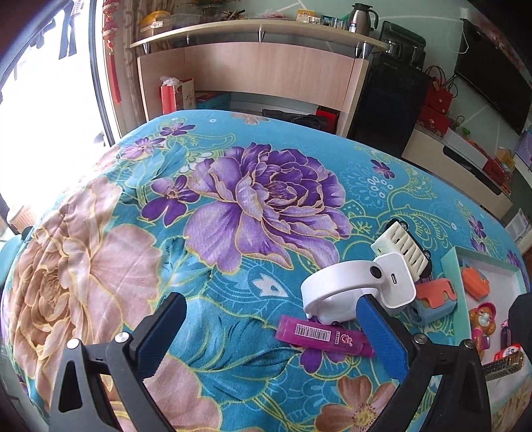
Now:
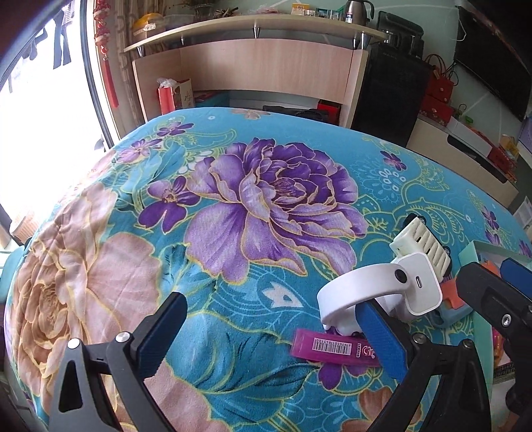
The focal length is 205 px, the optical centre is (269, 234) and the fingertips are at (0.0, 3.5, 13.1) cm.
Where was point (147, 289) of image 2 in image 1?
[148, 276]
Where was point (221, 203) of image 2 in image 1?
[219, 201]
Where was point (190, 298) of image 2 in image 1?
[187, 285]
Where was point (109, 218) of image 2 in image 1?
[113, 210]
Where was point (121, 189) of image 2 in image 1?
[126, 184]
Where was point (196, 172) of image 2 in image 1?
[196, 172]
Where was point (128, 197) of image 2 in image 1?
[133, 191]
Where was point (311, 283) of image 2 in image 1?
[296, 276]
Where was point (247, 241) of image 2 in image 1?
[241, 237]
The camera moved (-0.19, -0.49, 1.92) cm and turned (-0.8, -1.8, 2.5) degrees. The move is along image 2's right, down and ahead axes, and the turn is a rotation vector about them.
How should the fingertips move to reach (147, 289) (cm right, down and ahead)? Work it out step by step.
In image 1: (148, 276)
Lens distortion: large, but it has little effect on this depth
Without the rotation = (148, 276) rotated by (0.8, 1.8, -2.5) degrees = (159, 277)
Parallax in x = 159 - 147 = 12 px
Pixels from centre = 159 - 269 = -110 px
Depth = (focal length * move right - pixels from centre * move ahead) / parallax = (205 * (-0.19) - (-110) * 1.92) / 12 = (-38.95 - (-211.2)) / 12 = 172.25 / 12 = 14.4 cm
Right of the camera: about -10.2 cm
Down from the camera: about 4.5 cm
Offset = (right, down, depth) - fingertips = (-10.2, 4.5, 14.4) - (0.0, 3.5, 13.1) = (-10.2, 1.0, 1.3) cm
Between the fingers? no
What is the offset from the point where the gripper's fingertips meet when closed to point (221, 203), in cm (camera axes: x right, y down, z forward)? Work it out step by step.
In image 1: (219, 201)
Lens distortion: small
Without the rotation = (219, 201) rotated by (0.8, 1.8, -2.5) degrees = (224, 200)
Parallax in x = 224 - 221 = 3 px, too small to triangulate
Estimated depth: about 19.2 cm
Right of the camera: about -4.7 cm
Down from the camera: about -3.0 cm
Offset = (right, down, depth) - fingertips = (-4.7, -3.0, 19.2) - (0.0, 3.5, 13.1) = (-4.7, -6.5, 6.1) cm
Between the fingers? no
